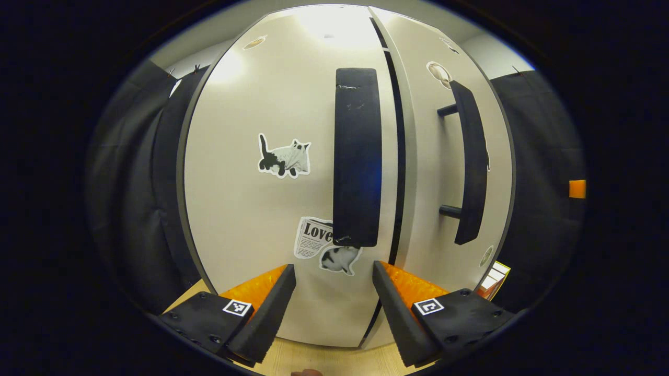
the spot at x=215, y=115 z-depth (cm): 15.2
the spot at x=423, y=111 z-depth (cm): 12.7
the spot at x=234, y=271 z-depth (cm): 16.7
